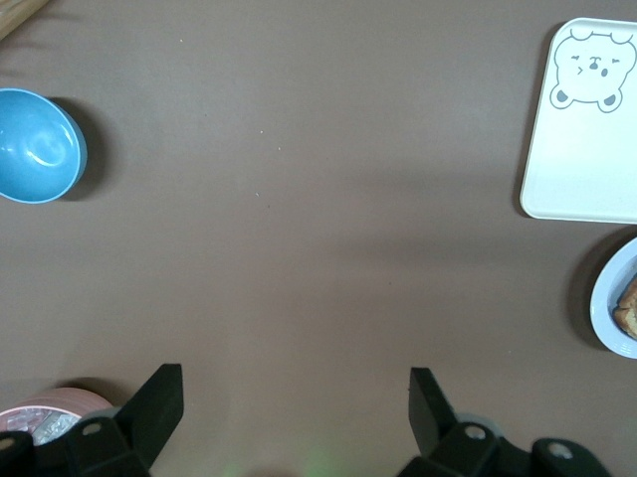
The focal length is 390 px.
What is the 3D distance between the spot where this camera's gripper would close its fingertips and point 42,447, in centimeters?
8.9

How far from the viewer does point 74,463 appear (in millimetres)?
91

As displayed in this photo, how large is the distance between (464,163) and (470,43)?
0.516 feet

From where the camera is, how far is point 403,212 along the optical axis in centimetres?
56.2

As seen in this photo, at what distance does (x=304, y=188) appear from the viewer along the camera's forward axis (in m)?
0.544

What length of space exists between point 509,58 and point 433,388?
1.740ft

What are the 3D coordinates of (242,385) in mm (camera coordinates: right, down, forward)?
(-128, 230, 620)

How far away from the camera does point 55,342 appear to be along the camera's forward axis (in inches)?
22.97

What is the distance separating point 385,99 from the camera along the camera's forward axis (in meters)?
0.519

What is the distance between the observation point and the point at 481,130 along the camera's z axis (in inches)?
21.15

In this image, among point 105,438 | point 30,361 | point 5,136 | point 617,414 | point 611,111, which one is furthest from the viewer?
point 617,414

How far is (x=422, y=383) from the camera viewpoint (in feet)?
0.444

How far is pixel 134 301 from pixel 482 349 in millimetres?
552

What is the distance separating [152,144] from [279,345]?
13.64 inches

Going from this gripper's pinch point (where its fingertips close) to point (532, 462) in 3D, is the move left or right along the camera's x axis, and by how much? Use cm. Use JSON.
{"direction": "right", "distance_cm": 6.4}

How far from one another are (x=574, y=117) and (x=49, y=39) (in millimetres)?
703

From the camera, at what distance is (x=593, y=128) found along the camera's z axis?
1.781 feet

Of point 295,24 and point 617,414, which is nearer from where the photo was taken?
point 295,24

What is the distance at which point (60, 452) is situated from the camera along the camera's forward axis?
0.333 ft

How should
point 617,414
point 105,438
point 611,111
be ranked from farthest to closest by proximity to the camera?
1. point 617,414
2. point 611,111
3. point 105,438

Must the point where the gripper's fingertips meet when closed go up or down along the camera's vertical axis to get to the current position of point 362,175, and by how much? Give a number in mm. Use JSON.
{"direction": "up", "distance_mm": 157}

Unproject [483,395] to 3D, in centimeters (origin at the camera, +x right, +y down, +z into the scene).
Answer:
(27.5, 25.9, 65.1)

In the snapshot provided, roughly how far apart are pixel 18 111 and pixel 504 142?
636 mm

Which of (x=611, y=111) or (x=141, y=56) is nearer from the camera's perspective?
(x=141, y=56)

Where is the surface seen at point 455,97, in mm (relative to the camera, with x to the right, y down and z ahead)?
(182, -198, 524)

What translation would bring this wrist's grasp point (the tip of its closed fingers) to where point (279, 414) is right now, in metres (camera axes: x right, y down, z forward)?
(-0.060, 0.224, 0.474)

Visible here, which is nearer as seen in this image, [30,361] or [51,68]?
[51,68]
